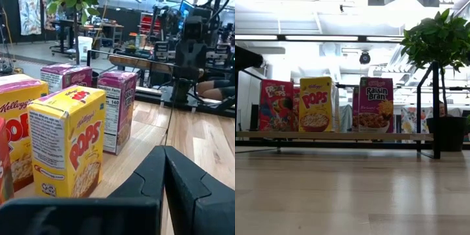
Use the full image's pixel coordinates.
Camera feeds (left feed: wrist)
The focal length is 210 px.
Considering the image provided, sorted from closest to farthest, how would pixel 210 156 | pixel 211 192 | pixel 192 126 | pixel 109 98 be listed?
pixel 211 192 < pixel 109 98 < pixel 210 156 < pixel 192 126

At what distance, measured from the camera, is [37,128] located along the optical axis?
19.3 centimetres

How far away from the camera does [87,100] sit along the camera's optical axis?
20.6 cm

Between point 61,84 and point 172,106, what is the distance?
1.579ft

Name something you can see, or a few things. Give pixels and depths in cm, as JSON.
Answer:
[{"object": "table", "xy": [216, 143], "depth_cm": 49.6}, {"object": "yellow box", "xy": [66, 141], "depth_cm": 18.8}]

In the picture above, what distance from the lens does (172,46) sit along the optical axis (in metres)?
0.528

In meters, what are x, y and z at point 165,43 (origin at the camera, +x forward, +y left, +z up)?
(0.515, -0.119, 0.184)

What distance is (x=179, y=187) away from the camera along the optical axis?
0.072 meters

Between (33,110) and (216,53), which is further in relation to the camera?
(216,53)

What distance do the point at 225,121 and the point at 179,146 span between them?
26.3 cm

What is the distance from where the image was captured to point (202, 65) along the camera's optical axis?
1.569 feet

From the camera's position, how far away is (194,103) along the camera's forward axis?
2.301 ft

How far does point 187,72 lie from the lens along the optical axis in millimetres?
668

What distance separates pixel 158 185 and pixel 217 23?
1.865 ft

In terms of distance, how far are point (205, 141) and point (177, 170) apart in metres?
0.477

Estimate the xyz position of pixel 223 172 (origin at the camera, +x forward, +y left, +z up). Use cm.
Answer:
(38.9, -20.8, -10.8)

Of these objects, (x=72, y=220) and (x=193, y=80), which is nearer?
(x=72, y=220)

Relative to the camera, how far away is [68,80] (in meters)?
0.314
